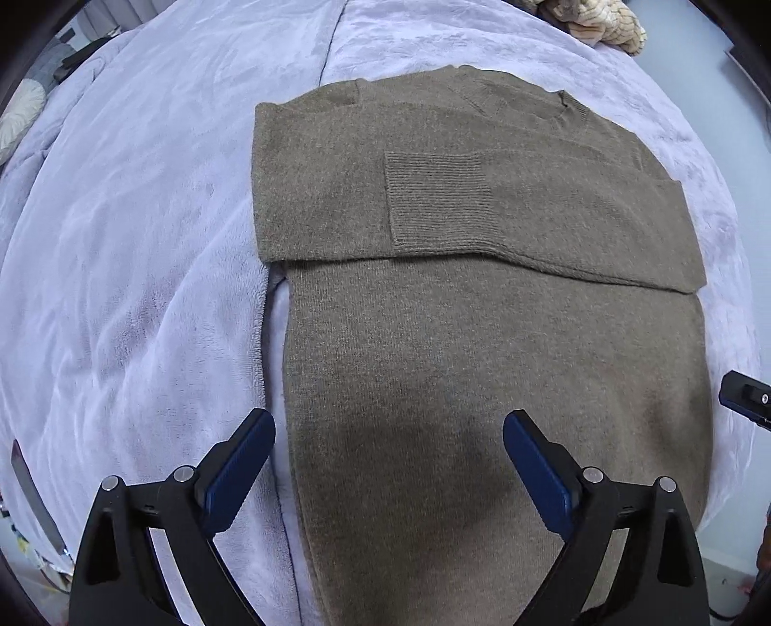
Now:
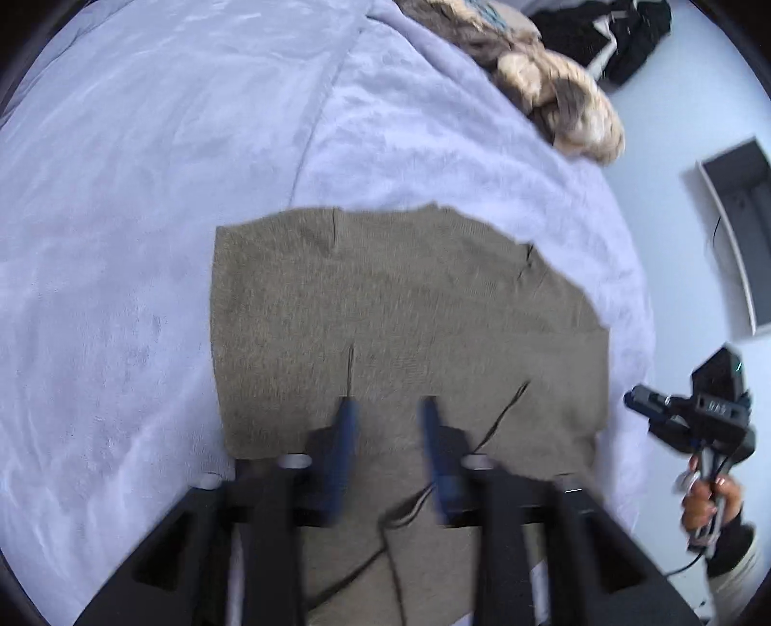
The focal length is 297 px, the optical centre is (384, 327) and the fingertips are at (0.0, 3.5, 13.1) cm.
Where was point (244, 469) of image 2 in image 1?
[277, 272]
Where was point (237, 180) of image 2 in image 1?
[271, 86]
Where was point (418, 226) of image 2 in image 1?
[437, 78]
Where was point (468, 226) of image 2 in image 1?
[488, 74]
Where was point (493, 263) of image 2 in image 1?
[524, 102]
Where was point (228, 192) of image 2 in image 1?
[264, 95]
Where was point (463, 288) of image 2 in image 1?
[496, 116]
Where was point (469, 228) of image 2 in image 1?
[489, 76]
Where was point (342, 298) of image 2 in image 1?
[369, 123]
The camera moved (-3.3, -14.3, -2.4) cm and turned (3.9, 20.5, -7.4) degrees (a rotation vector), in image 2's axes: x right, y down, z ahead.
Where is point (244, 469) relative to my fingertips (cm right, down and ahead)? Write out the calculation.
Match in image 1: (277, 272)
Lens distortion: too large to triangulate
Estimated depth ≈ 18.0 cm
Right of the camera ≈ -10.1 cm
Down from the camera ≈ 10.3 cm
From the fingertips = (right, down, depth) - fingertips = (-10.1, 10.3, 18.0) - (0.0, 3.5, 13.1) = (-10.1, 6.8, 4.9) cm
Between the fingers? no
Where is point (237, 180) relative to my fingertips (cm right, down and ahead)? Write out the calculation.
Match in image 1: (271, 86)
Lens distortion: too large to triangulate
Estimated depth ≈ 21.8 cm
Right of the camera ≈ -13.0 cm
Down from the camera ≈ -13.1 cm
From the fingertips = (right, down, depth) - fingertips = (-13.0, -13.1, 21.8) - (0.0, 3.5, 13.1) = (-13.0, -16.6, 8.7) cm
Between the fingers? no
